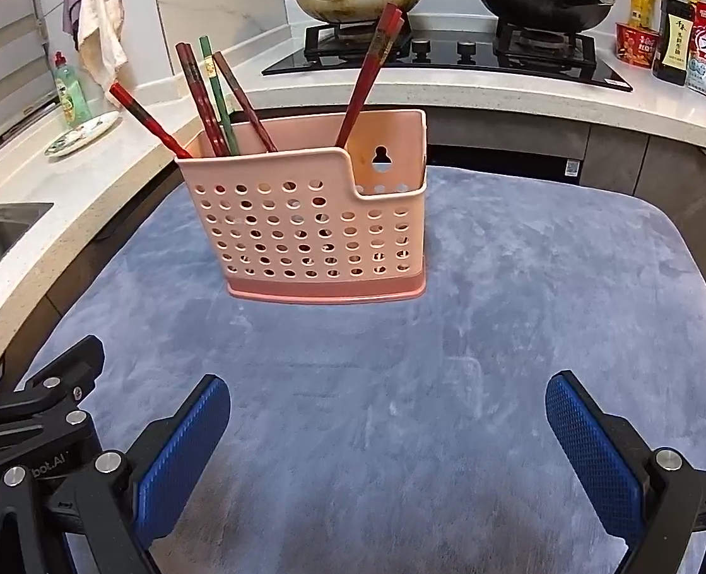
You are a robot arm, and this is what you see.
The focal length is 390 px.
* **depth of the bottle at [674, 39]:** 529 mm.
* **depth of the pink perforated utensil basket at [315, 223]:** 285 mm.
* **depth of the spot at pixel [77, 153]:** 625 mm.
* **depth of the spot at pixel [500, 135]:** 609 mm.
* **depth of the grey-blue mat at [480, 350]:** 292 mm.
